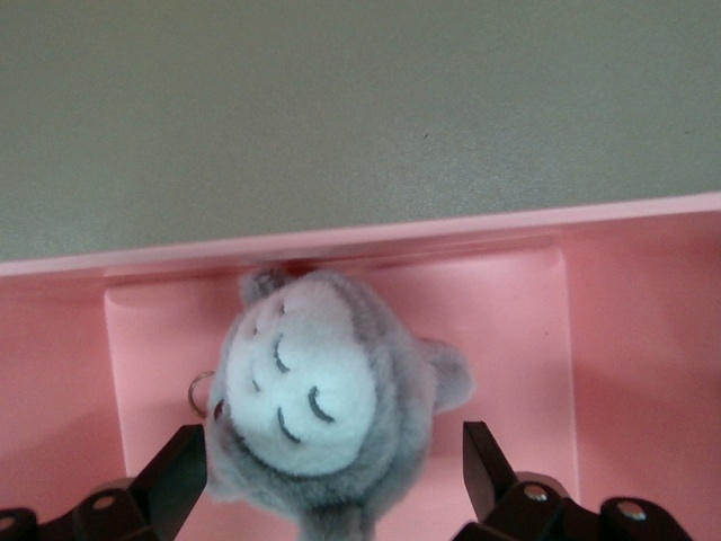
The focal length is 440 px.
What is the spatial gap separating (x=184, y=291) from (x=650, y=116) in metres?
0.227

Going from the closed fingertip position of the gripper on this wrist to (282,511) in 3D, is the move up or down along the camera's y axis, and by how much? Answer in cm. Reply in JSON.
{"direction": "down", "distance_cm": 1.9}

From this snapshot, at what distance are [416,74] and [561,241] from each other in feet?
0.325

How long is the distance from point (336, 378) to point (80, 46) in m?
0.199

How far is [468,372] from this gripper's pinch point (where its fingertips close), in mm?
67

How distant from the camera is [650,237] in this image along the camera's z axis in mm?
129

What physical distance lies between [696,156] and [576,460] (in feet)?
0.481

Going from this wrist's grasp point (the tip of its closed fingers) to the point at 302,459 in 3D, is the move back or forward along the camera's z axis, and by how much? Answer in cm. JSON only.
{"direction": "back", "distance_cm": 3.0}

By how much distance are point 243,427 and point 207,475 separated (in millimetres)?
41

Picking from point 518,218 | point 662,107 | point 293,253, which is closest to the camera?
point 518,218

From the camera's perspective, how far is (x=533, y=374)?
0.199 m

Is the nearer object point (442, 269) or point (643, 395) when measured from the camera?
point (643, 395)

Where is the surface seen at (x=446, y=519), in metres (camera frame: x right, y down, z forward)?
(0.040, 0.118, 0.207)

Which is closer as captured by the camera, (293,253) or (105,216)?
(293,253)

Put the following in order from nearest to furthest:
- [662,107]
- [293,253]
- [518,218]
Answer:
[518,218]
[293,253]
[662,107]

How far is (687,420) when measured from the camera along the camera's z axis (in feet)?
0.425

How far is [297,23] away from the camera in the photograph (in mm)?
197

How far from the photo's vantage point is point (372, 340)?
143 mm

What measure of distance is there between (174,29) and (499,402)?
9.05 inches

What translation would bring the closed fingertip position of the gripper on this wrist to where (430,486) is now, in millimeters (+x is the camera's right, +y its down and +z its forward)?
(43, 42, 43)

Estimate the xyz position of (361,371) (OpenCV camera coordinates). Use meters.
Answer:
(-0.001, 0.031, 0.135)

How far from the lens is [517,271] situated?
0.646 ft

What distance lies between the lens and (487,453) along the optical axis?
12.5cm

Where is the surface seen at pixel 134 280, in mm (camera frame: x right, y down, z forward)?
(-109, 4, 206)

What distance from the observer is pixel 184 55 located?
0.659 ft

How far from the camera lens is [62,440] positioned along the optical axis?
182 mm

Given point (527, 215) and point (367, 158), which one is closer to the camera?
point (527, 215)
